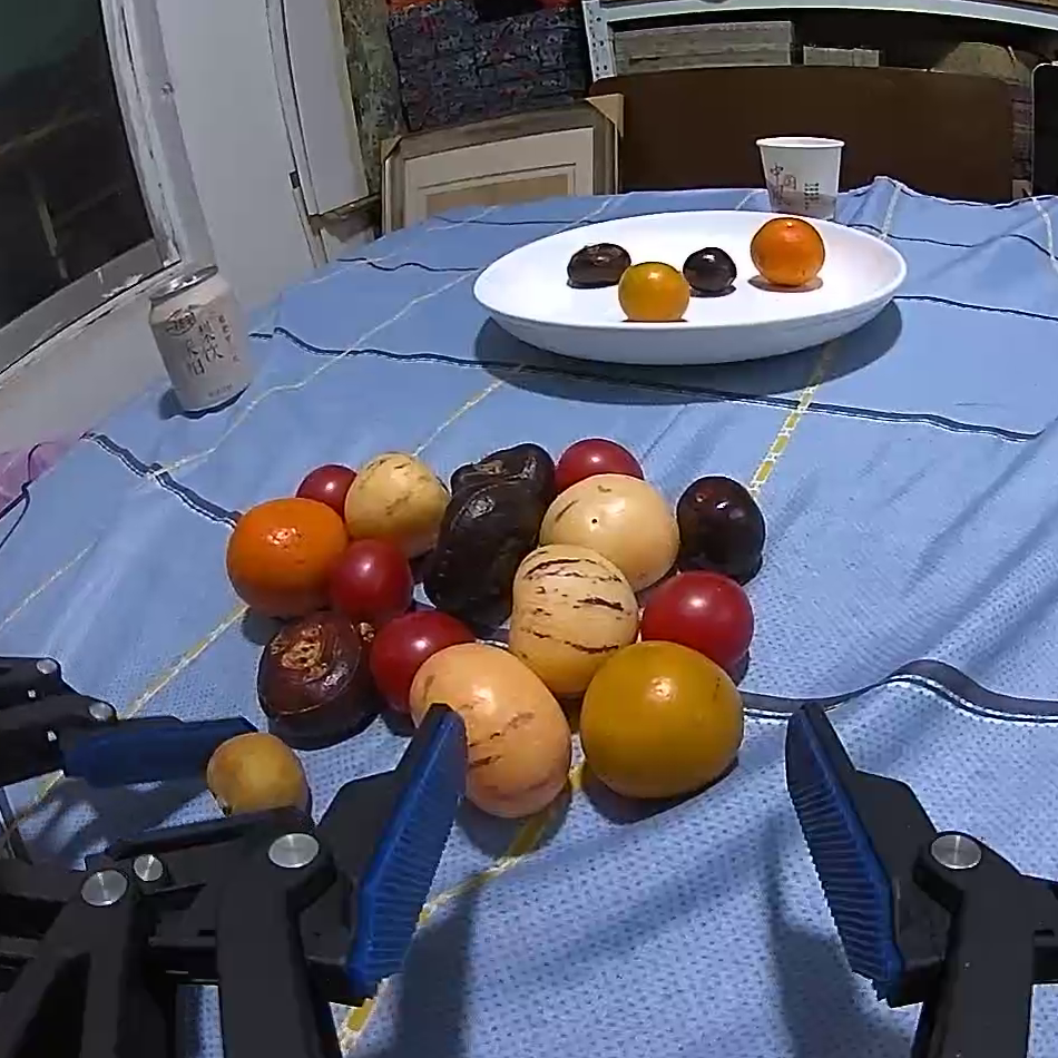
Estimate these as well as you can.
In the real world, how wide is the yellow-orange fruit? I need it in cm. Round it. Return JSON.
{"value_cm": 4}
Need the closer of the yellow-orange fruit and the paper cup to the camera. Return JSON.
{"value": "yellow-orange fruit"}
